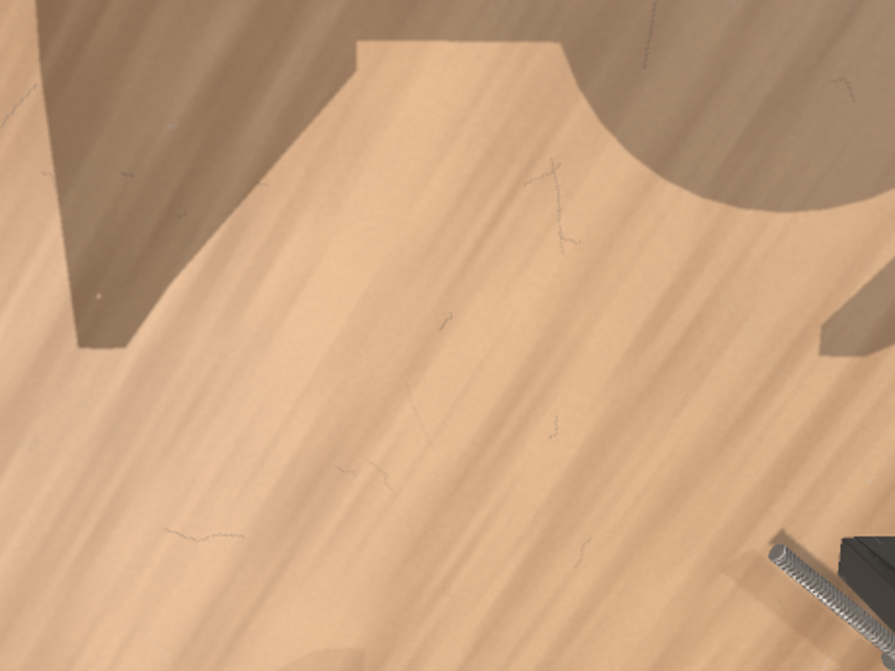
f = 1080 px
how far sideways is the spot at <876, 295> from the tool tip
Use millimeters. 66 millimeters to the right
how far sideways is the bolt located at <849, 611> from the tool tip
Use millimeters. 65 millimeters to the right
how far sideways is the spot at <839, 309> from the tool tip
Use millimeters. 61 millimeters to the right
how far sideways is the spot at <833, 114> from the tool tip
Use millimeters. 57 millimeters to the right
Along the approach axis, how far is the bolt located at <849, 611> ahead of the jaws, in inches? 1.2 inches
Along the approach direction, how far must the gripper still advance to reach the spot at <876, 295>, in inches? 1.4 inches
